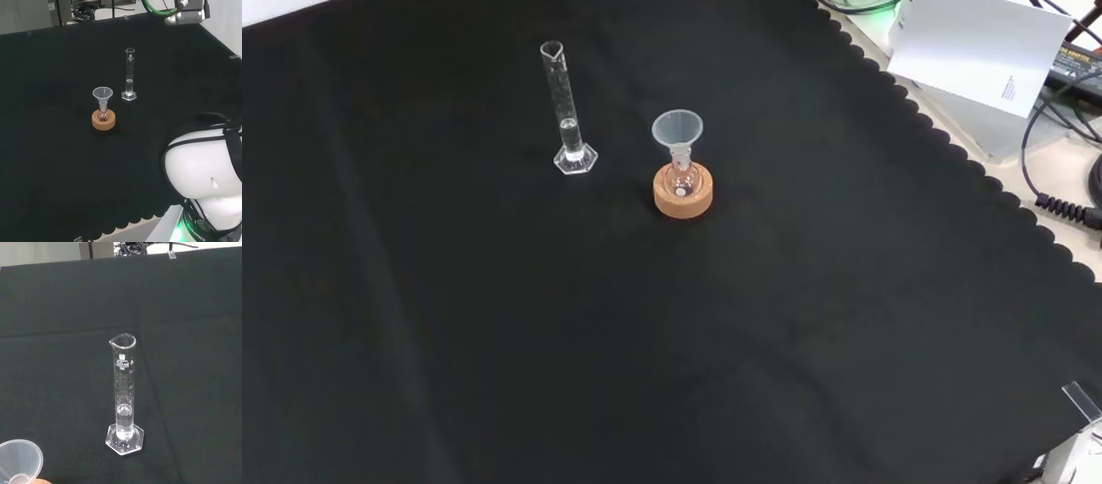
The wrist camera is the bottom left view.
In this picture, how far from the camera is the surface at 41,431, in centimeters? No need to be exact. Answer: 54 cm
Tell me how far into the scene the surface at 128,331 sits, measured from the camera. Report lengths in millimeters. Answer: 734 mm
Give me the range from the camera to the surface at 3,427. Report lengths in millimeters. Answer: 546 mm
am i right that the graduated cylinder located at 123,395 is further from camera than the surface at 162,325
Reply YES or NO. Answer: NO
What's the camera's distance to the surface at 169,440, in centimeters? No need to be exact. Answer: 53 cm
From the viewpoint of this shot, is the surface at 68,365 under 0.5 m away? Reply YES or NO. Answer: NO
